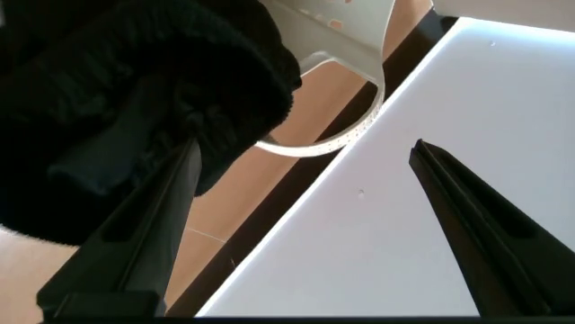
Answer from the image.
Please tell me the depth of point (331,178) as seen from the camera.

It's roughly 711 mm from the lens.

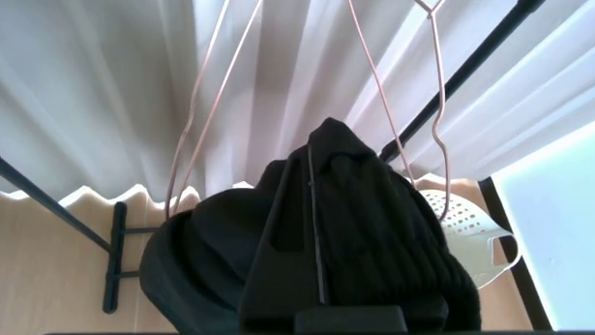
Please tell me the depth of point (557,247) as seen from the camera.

It's roughly 1328 mm from the lens.

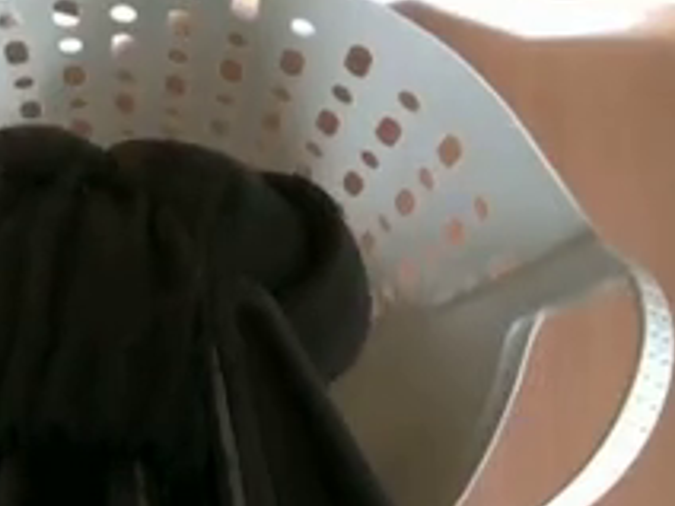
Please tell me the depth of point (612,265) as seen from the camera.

It's roughly 468 mm from the lens.

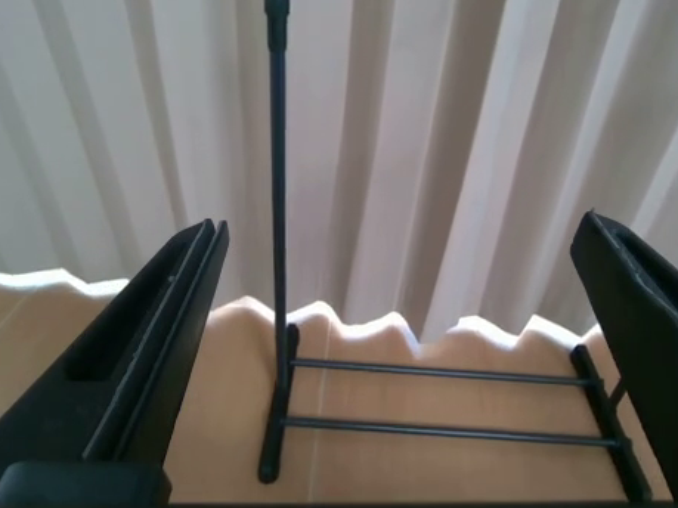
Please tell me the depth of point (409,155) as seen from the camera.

It's roughly 1014 mm from the lens.

